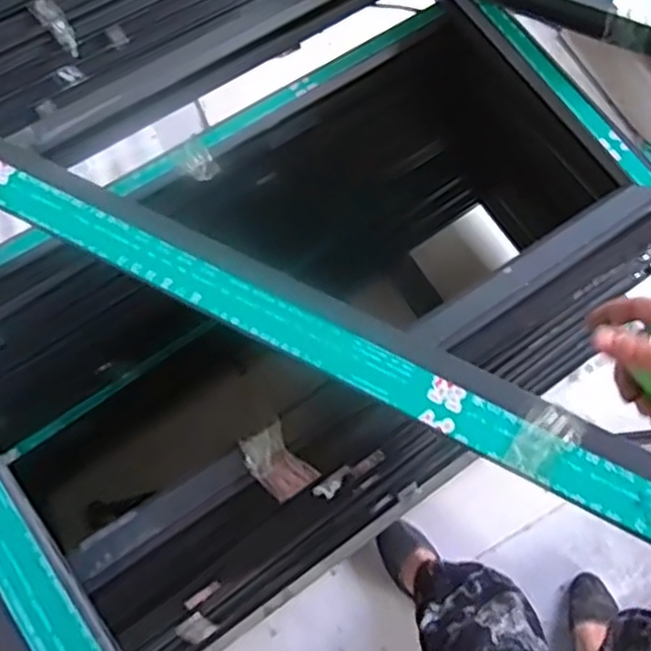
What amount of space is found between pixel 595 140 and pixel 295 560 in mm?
881

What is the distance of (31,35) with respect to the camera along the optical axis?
1494mm

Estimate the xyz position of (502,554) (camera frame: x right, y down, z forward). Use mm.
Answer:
(357, 430, 1393)

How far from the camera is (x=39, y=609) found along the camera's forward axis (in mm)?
666

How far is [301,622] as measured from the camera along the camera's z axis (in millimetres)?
1451

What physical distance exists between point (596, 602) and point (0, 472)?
1.08 m

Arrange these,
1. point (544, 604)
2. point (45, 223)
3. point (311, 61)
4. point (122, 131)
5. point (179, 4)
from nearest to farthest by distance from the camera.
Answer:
point (45, 223)
point (122, 131)
point (544, 604)
point (179, 4)
point (311, 61)

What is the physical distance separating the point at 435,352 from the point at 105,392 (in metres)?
0.86

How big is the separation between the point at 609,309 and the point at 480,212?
1054mm

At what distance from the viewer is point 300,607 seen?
57.28 inches

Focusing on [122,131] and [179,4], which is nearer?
[122,131]

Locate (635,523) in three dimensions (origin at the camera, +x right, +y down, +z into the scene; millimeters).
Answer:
(265, 162, 578)

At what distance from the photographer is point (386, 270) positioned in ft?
5.04

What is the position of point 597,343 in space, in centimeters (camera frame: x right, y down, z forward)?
(19.2, 1.1, 45.9)

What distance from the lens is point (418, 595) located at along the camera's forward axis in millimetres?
1333

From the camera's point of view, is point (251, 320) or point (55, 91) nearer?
point (251, 320)

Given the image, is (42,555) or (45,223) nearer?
(42,555)

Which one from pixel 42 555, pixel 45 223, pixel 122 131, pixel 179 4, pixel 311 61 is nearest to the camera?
pixel 42 555

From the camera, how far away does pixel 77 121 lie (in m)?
0.93

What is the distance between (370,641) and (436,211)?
861mm

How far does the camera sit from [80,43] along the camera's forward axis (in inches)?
61.24

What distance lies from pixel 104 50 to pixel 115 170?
1.073 ft

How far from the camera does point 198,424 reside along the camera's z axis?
5.077ft
